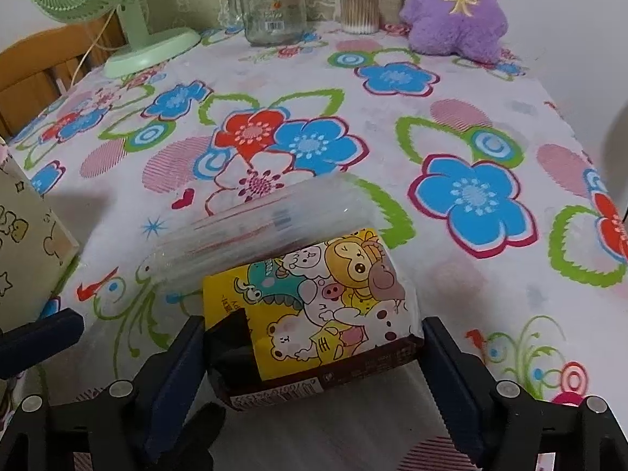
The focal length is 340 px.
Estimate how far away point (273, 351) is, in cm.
10.1
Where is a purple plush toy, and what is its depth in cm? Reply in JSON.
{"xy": [453, 13], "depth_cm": 29.7}
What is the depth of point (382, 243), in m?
0.12
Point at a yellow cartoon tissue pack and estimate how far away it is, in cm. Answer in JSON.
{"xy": [330, 312], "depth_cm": 10.7}
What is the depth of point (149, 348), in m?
0.14
